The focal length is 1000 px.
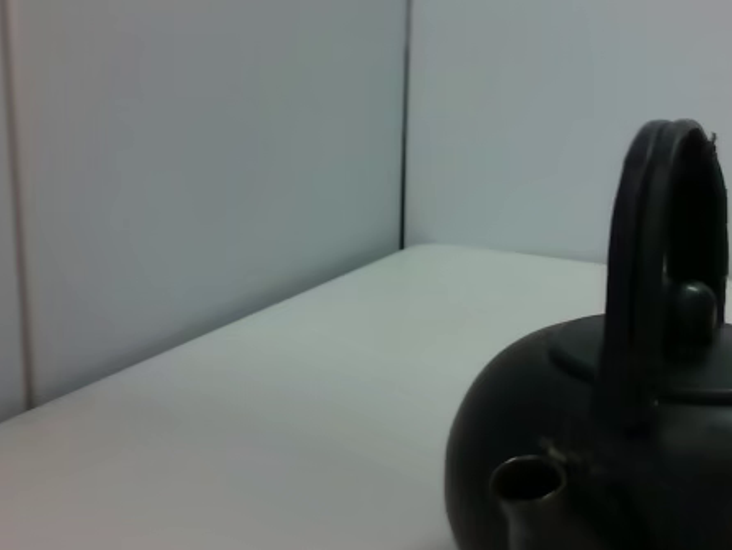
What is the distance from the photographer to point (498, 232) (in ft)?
2.515

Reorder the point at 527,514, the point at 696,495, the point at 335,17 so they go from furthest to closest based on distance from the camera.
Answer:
the point at 335,17
the point at 696,495
the point at 527,514

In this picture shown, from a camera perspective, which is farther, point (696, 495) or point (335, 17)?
point (335, 17)

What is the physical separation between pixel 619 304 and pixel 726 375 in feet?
0.129

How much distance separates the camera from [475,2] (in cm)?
73.3

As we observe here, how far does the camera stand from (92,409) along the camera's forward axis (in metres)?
0.472

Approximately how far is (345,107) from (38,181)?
278mm

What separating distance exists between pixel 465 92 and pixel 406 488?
421 mm

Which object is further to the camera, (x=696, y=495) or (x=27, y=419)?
(x=27, y=419)

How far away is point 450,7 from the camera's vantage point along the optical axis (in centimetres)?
74.2

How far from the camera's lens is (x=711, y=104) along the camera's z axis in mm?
677

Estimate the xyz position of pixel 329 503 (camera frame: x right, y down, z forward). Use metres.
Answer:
(-0.014, 0.088, 0.387)

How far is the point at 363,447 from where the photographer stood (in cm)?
43.5

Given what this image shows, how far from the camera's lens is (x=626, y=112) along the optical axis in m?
0.702

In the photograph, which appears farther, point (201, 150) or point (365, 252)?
point (365, 252)

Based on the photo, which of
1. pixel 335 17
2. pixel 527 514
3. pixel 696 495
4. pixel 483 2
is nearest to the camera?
pixel 527 514

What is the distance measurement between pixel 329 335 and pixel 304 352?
0.032 m

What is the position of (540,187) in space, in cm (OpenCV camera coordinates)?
(12.9, -6.4, 74.3)

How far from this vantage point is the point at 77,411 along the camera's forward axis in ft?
1.542

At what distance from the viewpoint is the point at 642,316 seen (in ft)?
0.844

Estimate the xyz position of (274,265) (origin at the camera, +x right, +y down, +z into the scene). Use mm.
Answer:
(-59, -6, 640)

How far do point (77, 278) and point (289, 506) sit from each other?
0.177 m
